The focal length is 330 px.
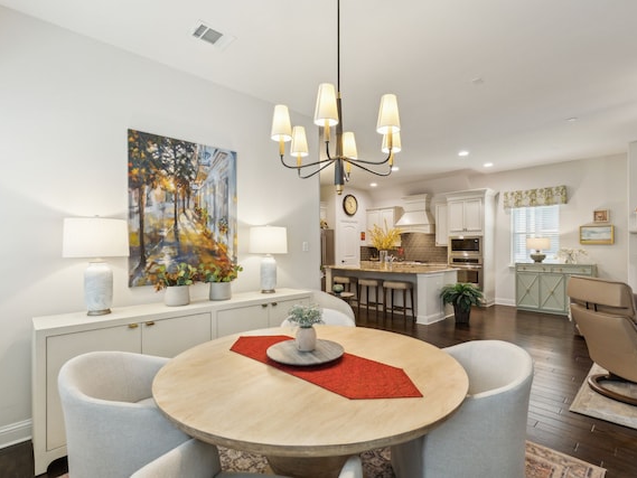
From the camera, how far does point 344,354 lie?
167cm

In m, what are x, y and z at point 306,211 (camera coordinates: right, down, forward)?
(-0.15, -0.34, 4.06)

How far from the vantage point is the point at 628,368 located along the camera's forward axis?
269 cm

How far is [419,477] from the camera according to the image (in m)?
1.29

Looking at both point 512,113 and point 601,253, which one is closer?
point 512,113

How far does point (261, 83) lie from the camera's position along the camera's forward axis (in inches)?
129

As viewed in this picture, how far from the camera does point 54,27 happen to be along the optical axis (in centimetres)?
243

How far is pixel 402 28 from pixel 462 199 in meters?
5.42

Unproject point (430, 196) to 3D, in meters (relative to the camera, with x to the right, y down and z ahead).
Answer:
(2.71, -1.03, 8.07)

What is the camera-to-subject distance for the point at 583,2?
2.17 meters

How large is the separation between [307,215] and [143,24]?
7.75 feet

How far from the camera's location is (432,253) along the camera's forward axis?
8195 mm

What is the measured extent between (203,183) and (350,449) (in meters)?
2.71

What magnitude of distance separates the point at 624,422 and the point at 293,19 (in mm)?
3693

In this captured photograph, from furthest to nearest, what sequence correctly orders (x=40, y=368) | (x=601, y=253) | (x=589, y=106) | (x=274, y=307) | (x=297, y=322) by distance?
(x=601, y=253)
(x=589, y=106)
(x=274, y=307)
(x=40, y=368)
(x=297, y=322)

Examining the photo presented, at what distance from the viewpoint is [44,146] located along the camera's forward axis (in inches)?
93.2

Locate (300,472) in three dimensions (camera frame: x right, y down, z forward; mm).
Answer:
(-88, 1159, 1657)

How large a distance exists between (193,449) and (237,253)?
7.82 feet

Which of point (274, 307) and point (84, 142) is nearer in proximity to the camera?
point (84, 142)

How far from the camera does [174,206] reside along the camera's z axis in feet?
9.58

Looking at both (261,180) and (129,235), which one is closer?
(129,235)

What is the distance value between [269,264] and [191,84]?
1842 millimetres

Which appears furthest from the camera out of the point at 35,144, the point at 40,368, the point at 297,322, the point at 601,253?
the point at 601,253
